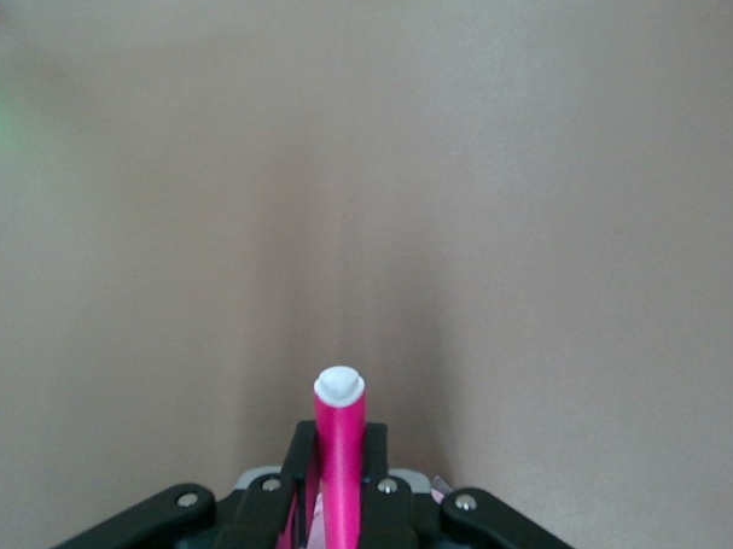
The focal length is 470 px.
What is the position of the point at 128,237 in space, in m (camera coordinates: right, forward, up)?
(-0.190, 0.376, 0.030)

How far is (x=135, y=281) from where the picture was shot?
0.36m

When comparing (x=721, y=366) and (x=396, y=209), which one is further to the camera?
(x=396, y=209)

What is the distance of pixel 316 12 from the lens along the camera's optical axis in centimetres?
43.8

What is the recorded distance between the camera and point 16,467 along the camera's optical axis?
318mm

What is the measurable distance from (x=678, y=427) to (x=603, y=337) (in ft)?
0.20

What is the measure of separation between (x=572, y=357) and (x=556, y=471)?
6.6 cm

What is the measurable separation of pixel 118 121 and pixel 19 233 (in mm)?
129

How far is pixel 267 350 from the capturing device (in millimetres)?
317

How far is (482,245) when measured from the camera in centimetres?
31.7

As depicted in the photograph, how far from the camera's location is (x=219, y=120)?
0.41 meters

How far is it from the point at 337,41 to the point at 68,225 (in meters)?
0.28

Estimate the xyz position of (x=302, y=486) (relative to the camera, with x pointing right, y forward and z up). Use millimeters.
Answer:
(-17, 125, -57)

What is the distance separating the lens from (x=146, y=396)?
32.0 centimetres

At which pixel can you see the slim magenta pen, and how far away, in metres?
[339,466], 0.140 metres

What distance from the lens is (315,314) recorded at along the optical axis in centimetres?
32.0

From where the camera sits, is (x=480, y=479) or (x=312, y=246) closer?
(x=480, y=479)

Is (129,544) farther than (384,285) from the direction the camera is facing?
No
